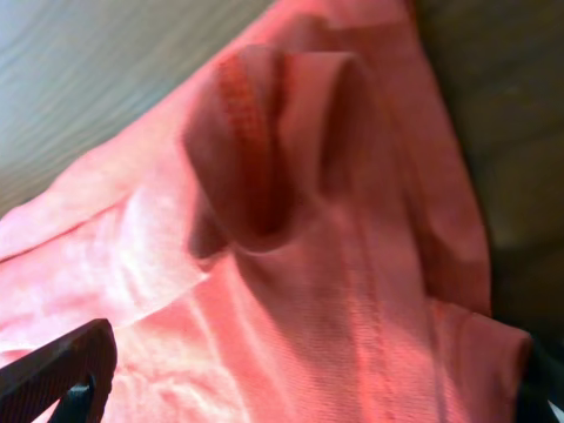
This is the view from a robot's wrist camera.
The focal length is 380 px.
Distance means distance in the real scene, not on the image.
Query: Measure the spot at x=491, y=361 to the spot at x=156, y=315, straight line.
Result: about 131 mm
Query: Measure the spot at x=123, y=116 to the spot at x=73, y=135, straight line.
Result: about 58 mm
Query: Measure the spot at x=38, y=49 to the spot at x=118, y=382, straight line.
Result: about 219 mm
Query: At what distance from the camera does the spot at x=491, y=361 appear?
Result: about 83 mm
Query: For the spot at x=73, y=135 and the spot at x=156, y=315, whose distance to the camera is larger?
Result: the spot at x=73, y=135
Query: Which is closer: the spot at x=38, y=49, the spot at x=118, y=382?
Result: the spot at x=118, y=382
